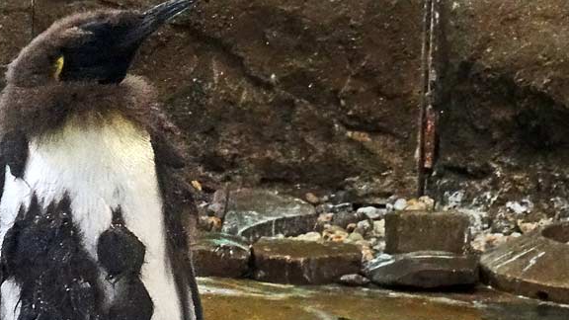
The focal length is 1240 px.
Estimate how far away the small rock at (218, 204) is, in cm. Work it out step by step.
Endpoints: (223, 185), (215, 217)
Physical size ≈ 18.5 cm
Size in pixels = √((223 − 215)² + (217 − 185)²) = 33 px
Distance = focal length × physical size ÷ size in pixels = 1240 × 18.5 ÷ 33 = 695.2 cm
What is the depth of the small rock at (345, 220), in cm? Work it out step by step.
Endpoints: (331, 220), (358, 220)
Physical size ≈ 15.1 cm
Size in pixels = 358 − 331 = 27 px
Distance = focal length × physical size ÷ size in pixels = 1240 × 15.1 ÷ 27 = 693.5 cm
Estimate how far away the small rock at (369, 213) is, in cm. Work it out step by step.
Endpoints: (355, 212), (386, 212)
Physical size ≈ 17.6 cm
Size in pixels = 386 − 355 = 31 px
Distance = focal length × physical size ÷ size in pixels = 1240 × 17.6 ÷ 31 = 704.0 cm
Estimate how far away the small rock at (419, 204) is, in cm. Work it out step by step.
Endpoints: (406, 204), (434, 204)
Physical size ≈ 16.3 cm
Size in pixels = 434 − 406 = 28 px
Distance = focal length × physical size ÷ size in pixels = 1240 × 16.3 ÷ 28 = 721.9 cm
